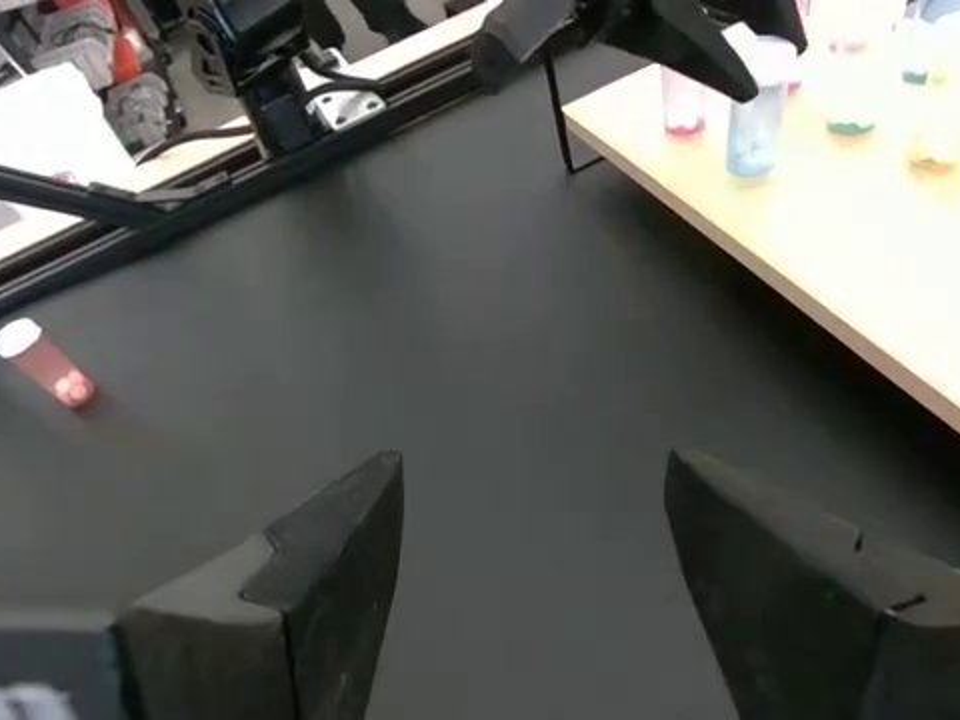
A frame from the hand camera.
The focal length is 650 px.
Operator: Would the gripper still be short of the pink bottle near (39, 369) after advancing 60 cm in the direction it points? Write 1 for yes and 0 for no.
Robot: 0
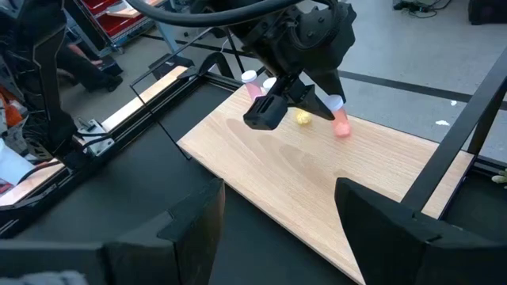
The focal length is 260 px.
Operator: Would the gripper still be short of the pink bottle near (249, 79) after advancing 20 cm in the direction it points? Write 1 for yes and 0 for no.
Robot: 1
